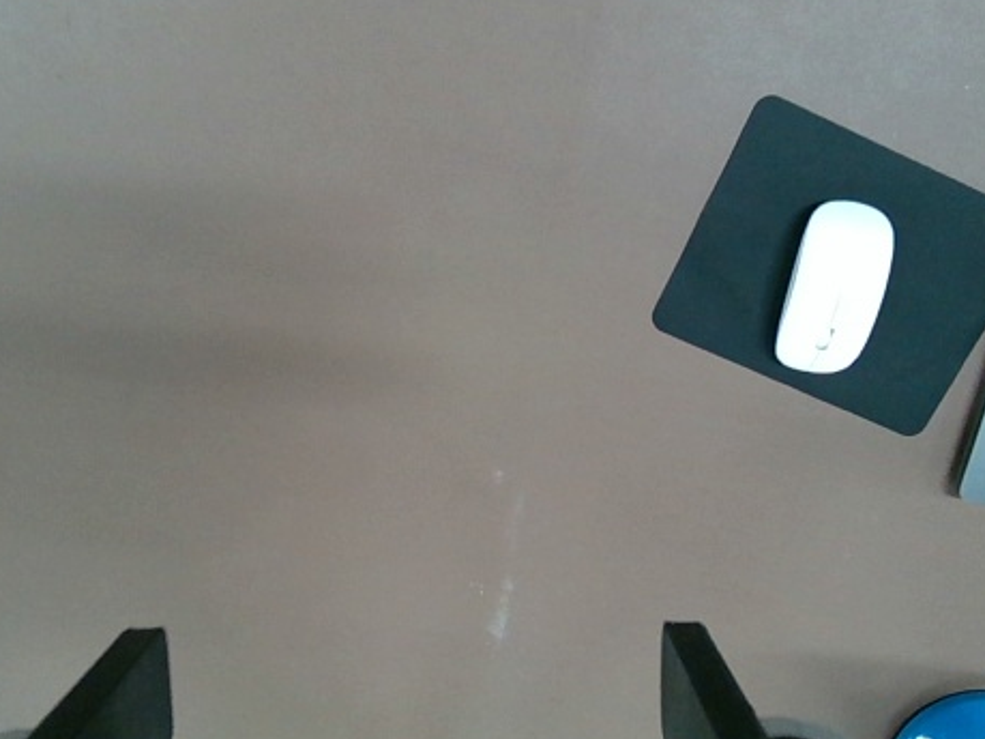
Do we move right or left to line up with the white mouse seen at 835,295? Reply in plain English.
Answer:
From the hand's current position, the white mouse seen at 835,295 is to the right.
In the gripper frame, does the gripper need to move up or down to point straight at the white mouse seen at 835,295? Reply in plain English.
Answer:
To aim directly at the white mouse seen at 835,295, the end effector must shift, in its own frame, up.
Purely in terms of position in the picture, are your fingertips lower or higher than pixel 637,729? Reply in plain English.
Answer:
In the picture, the fingertips appear higher than pixel 637,729.
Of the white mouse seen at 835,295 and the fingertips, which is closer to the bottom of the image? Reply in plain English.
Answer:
The fingertips are closer to the bottom edge than the white mouse seen at 835,295.
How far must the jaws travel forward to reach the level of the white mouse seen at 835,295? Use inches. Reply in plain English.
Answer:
In the pointing direction, the distance still to close between the jaws and the white mouse seen at 835,295 is 14.1 in.
